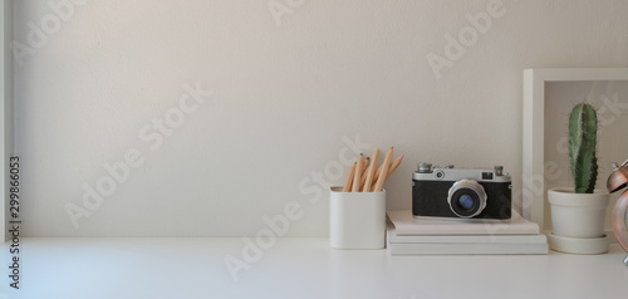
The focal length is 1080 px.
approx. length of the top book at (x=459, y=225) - 0.20 m
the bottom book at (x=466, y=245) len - 0.22 m
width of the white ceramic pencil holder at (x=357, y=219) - 0.09 m
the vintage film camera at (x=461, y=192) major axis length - 0.14 m
